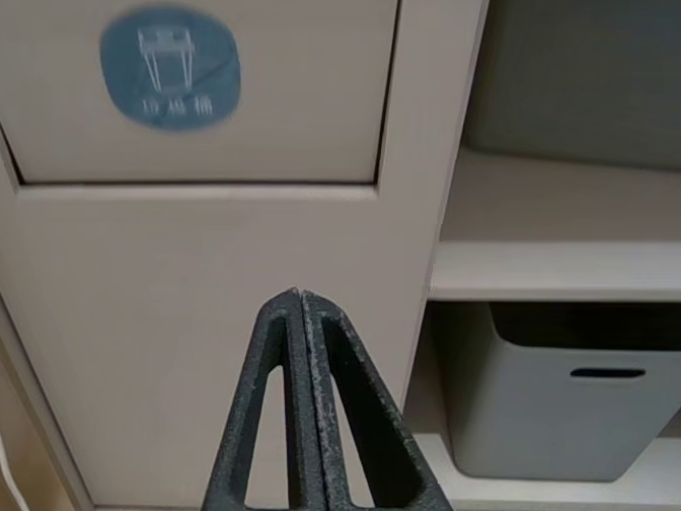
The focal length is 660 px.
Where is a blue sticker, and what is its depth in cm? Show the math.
Location: (168, 54)
Edge pixels: (102, 68), (239, 68)
Size in pixels = 239 - 102 = 137 px
True size ~ 9.9 cm
Depth = focal length * true size / size in pixels = 660 * 9.9 / 137 = 47.7 cm
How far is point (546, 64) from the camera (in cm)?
66.8
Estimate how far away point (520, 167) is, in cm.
75.2
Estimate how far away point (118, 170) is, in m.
0.552
